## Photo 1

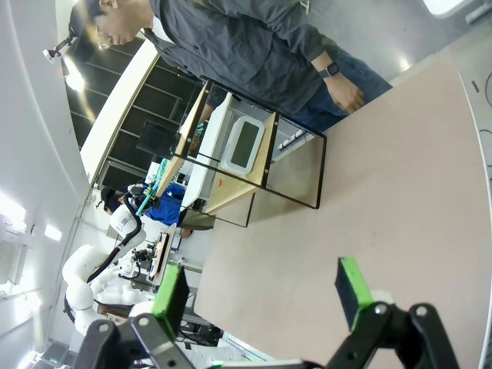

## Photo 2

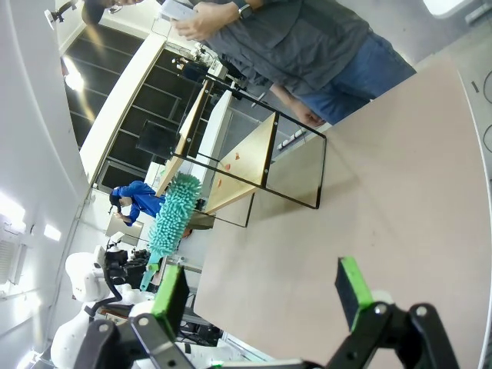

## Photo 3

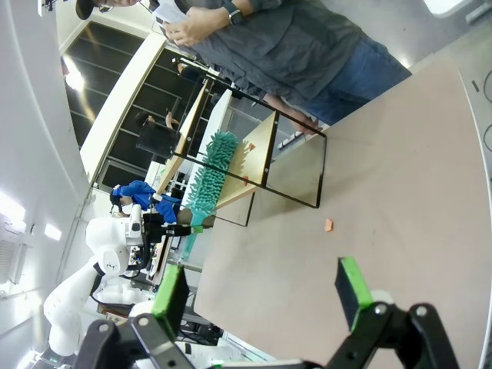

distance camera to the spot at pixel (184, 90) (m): 5.23
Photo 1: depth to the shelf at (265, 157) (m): 0.61
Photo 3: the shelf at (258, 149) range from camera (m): 0.66
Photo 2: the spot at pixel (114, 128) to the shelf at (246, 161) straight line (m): 4.80
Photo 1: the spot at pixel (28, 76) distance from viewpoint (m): 1.61
